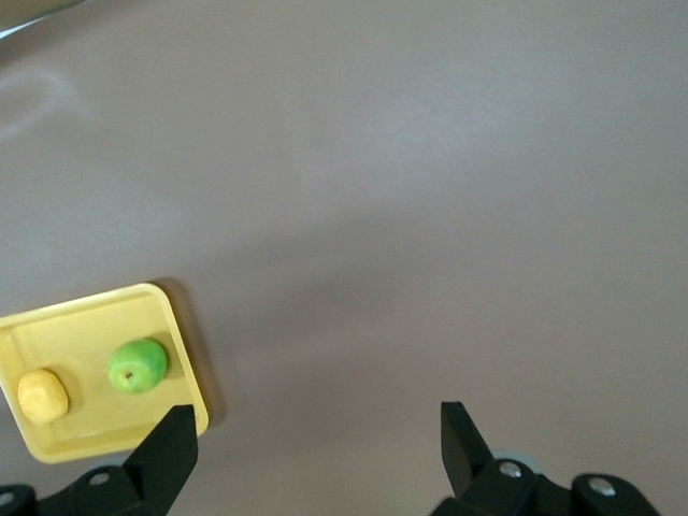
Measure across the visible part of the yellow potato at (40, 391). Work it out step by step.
Physical size ~ 8.9 cm
Endpoints: (31, 370), (52, 421)
Apparent size = sqrt((52 - 31)**2 + (421 - 370)**2) = 55 px
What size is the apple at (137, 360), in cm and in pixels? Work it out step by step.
Physical size ~ 7.8 cm
Endpoints: (137, 340), (137, 392)
Apparent size = 392 - 340 = 52 px
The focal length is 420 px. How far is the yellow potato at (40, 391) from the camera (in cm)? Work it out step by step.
Distance from the camera = focal length * physical size / apparent size = 420 * 8.9 / 55 = 68.0 cm
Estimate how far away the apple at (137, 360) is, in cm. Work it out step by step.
Distance from the camera = focal length * physical size / apparent size = 420 * 7.8 / 52 = 63.0 cm
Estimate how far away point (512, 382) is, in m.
0.629
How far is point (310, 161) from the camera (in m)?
0.594
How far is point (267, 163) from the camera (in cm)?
60.0
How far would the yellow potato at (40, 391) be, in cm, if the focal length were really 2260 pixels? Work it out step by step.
Distance from the camera = focal length * physical size / apparent size = 2260 * 8.9 / 55 = 365.7 cm
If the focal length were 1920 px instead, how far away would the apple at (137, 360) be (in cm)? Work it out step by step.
Distance from the camera = focal length * physical size / apparent size = 1920 * 7.8 / 52 = 288.0 cm
